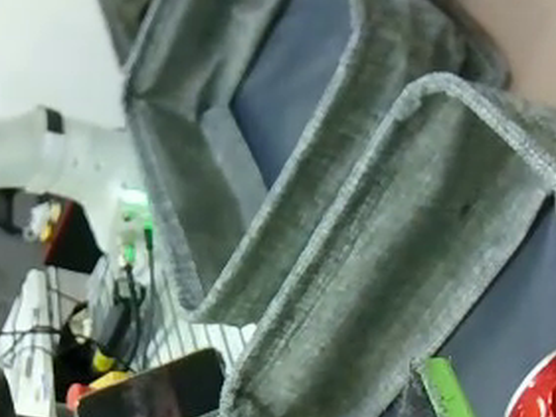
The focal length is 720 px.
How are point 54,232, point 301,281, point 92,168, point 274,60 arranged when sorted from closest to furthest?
point 301,281, point 274,60, point 92,168, point 54,232

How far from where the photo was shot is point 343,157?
0.357 m

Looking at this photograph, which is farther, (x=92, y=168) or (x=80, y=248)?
(x=80, y=248)

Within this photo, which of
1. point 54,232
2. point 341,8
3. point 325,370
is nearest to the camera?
point 325,370

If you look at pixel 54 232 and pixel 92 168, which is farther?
pixel 54 232

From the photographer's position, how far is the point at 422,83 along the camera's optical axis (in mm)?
285

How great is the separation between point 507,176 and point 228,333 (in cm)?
54.4

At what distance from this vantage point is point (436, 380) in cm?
13.6

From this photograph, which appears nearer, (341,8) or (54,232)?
(341,8)

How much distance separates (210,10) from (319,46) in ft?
0.421

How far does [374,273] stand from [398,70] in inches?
3.86

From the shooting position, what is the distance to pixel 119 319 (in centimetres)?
106.4

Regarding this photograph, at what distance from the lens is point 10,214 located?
357.3 cm

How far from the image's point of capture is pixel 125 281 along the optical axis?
1.048m

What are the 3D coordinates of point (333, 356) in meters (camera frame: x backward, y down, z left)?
(-0.371, 0.078, -0.030)

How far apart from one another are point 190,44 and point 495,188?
0.361m

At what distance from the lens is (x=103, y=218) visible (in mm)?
1032

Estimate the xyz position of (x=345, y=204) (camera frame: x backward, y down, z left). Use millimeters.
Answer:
(-320, -2, -30)

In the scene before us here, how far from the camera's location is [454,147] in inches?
12.12

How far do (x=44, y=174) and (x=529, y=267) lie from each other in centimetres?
77.8

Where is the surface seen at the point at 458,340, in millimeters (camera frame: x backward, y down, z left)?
(-348, 66, -91)

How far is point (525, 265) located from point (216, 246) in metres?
0.234

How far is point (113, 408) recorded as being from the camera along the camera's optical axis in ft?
2.273
